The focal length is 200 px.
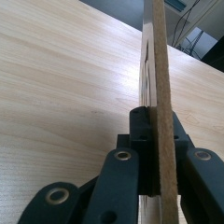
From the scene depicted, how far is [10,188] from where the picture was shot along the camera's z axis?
148 mm

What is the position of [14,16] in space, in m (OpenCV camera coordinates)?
(-0.110, -0.109, 0.239)

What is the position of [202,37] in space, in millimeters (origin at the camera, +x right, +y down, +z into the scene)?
(845, -697, 1823)

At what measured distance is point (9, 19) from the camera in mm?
233

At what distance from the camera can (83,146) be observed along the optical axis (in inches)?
7.55

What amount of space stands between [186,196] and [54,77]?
0.186m

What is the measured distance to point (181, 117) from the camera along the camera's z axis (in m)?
0.303

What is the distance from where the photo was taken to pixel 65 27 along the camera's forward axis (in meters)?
0.275

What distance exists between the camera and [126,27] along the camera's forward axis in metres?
0.362

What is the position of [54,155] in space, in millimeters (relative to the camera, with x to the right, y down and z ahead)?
(-47, 36, 174)

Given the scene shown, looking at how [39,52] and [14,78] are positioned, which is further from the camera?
[39,52]

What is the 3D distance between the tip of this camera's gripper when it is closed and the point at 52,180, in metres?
0.096

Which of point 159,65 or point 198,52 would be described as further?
point 198,52

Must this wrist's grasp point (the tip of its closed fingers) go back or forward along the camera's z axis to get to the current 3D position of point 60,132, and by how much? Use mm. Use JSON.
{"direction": "forward", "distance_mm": 76}

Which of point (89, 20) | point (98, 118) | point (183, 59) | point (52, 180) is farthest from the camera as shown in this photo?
point (183, 59)

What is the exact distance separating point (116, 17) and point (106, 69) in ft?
5.003

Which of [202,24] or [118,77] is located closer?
[118,77]

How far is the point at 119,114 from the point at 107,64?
0.081 meters

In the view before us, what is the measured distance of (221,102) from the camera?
1.335 feet

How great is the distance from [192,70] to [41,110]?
0.336 metres

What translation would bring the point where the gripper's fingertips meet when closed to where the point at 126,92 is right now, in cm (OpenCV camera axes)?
(0.0, -3.3, 15.5)

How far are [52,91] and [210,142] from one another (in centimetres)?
24.6

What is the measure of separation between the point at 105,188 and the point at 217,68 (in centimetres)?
166.7

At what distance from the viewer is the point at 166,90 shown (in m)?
0.070

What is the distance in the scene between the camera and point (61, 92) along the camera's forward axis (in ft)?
0.701

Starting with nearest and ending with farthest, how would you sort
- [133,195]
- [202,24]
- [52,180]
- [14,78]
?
[133,195], [52,180], [14,78], [202,24]

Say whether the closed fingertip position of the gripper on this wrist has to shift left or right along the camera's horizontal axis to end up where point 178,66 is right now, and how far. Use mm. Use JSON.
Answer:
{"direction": "right", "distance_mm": 112}
